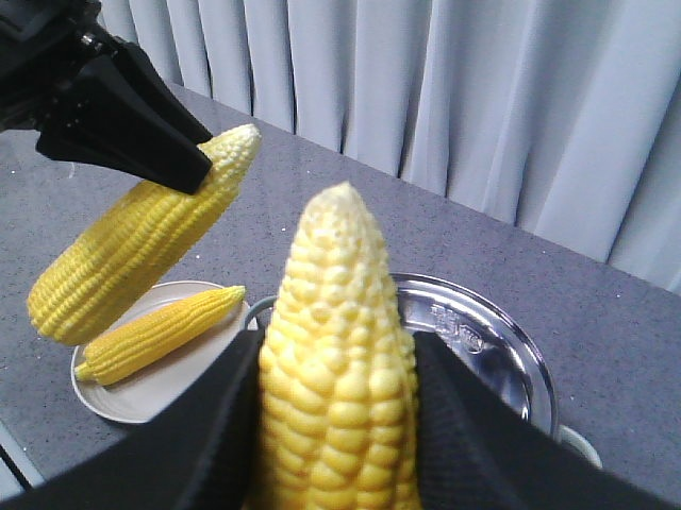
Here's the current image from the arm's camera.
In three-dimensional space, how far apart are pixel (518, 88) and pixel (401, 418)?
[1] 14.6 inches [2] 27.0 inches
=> 2
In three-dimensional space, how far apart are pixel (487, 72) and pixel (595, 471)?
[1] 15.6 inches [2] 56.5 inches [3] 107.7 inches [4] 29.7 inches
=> 4
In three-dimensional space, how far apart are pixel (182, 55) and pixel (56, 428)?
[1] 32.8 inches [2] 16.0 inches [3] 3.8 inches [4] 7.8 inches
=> 1
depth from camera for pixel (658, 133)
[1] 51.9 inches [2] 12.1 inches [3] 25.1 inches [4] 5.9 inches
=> 3
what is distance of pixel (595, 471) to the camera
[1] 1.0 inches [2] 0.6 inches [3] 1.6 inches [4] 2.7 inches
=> 4
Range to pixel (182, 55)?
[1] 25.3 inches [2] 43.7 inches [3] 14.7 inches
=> 2
